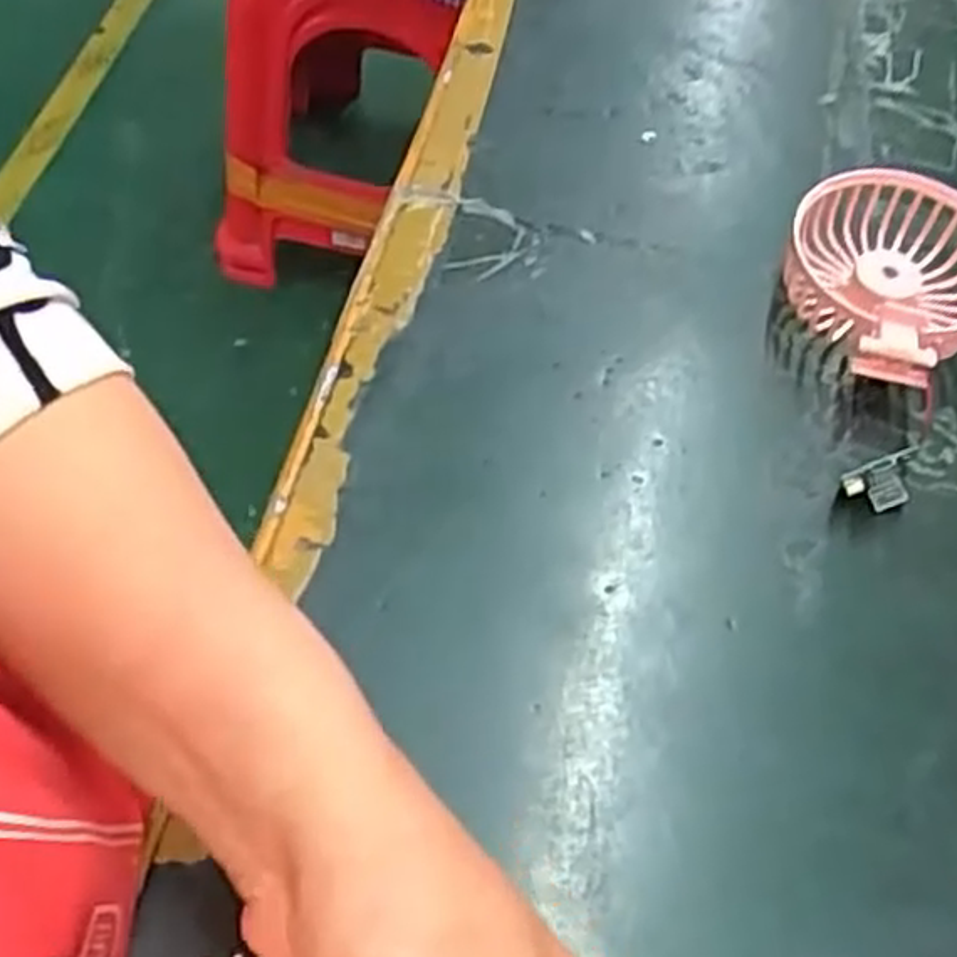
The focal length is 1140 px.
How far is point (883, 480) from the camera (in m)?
0.429
